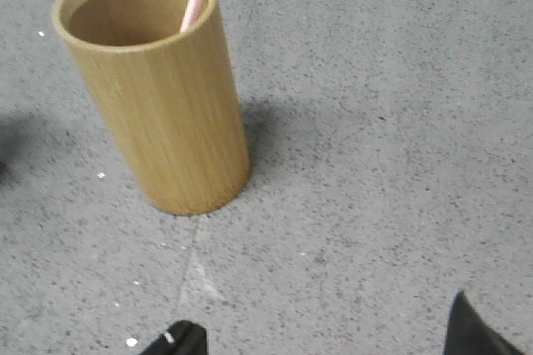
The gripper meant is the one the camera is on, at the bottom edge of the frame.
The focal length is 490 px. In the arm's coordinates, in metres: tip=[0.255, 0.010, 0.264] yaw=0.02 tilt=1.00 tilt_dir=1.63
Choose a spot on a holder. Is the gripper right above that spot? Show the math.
Holder: pixel (163, 97)
Spot straight below the gripper: below the image
Gap right in the image ≈ -0.082 m
Gap up in the image ≈ 0.155 m
Image right, in the arm's axes = (cos(yaw), sin(yaw)) = (cos(0.02), sin(0.02)) = (1.000, 0.020)
Image up, in the arm's axes = (-sin(yaw), cos(yaw)) = (-0.020, 1.000)
Move = gap right × image right + gap up × image up = -0.082 × (1.000, 0.020) + 0.155 × (-0.020, 1.000) = (-0.085, 0.153) m
Target = tip + move = (0.255, 0.010) + (-0.085, 0.153) = (0.170, 0.163) m
Distance to move = √((-0.085)² + 0.153²) = 0.175 m
Lined up (within 0.02 m)? 0.175 ≥ 0.02, so no
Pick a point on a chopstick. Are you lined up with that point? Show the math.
Chopstick: pixel (195, 8)
Spot straight below the gripper: below the image
Gap right in the image ≈ -0.065 m
Gap up in the image ≈ 0.198 m
Image right, in the arm's axes = (cos(yaw), sin(yaw)) = (cos(0.02), sin(0.02)) = (1.000, 0.020)
Image up, in the arm's axes = (-sin(yaw), cos(yaw)) = (-0.020, 1.000)
Move = gap right × image right + gap up × image up = -0.065 × (1.000, 0.020) + 0.198 × (-0.020, 1.000) = (-0.069, 0.197) m
Target = tip + move = (0.255, 0.010) + (-0.069, 0.197) = (0.186, 0.207) m
Distance to move = √((-0.069)² + 0.197²) = 0.209 m
Lined up (within 0.02 m)? 0.209 ≥ 0.02, so no
